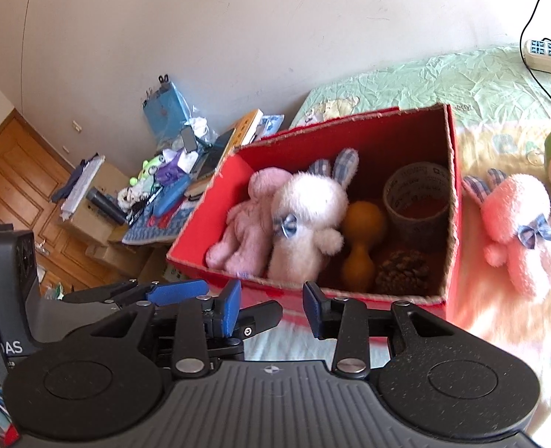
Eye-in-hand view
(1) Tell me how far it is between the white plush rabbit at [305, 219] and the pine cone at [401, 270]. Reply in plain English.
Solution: Looks like 102 millimetres.
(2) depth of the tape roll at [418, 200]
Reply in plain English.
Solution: 306 millimetres or so.
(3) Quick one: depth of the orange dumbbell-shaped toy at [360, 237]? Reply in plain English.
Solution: The orange dumbbell-shaped toy at [360, 237] sits about 278 millimetres away.
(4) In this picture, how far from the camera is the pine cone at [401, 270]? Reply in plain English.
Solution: 224 millimetres, roughly.
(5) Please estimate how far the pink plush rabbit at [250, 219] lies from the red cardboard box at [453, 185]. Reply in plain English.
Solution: Close to 226 millimetres.
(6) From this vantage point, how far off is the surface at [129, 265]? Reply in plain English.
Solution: Its depth is about 1209 millimetres.
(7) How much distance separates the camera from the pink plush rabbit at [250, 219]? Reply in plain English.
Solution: Around 325 millimetres.
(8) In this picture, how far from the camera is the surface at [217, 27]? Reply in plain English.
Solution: Estimated at 609 millimetres.
